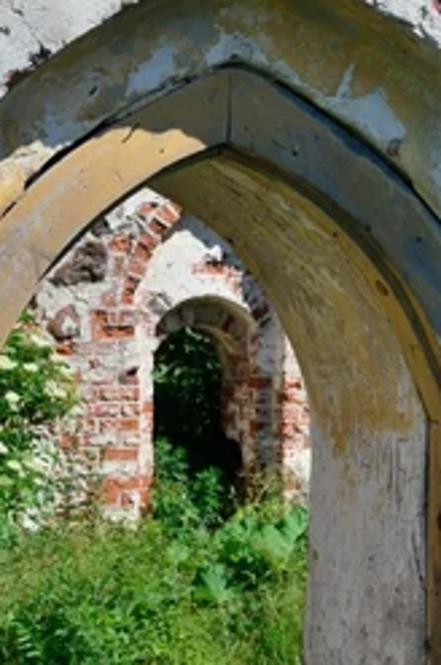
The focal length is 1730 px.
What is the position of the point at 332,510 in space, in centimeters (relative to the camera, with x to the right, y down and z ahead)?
(28, 45, 436)

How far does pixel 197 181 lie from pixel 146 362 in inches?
268

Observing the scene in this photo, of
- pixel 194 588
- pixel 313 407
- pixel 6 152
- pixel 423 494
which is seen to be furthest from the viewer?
pixel 194 588

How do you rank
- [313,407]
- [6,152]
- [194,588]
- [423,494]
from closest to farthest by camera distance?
[6,152]
[423,494]
[313,407]
[194,588]

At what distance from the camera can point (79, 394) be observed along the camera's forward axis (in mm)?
10480

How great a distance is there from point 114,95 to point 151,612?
16.2ft

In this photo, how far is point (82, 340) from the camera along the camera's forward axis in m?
10.6

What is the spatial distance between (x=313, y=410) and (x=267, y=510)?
6.23 metres

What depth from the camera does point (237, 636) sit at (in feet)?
27.7

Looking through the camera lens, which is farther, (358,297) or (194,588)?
(194,588)

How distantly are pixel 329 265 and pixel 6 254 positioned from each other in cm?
97

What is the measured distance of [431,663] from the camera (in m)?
3.73

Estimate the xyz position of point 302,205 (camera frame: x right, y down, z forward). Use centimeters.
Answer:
(17, -26, 363)

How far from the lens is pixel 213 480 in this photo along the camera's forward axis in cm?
1167

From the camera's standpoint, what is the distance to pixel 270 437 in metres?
11.8

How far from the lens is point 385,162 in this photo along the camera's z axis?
3.52m

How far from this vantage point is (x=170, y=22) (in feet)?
10.8

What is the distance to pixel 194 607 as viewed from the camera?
874cm

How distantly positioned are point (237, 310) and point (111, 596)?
4.23 metres

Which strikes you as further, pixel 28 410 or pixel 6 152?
pixel 28 410

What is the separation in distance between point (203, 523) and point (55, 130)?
318 inches

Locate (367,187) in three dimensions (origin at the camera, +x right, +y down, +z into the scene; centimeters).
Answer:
(29, -29, 351)

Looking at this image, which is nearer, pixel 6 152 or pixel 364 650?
pixel 6 152
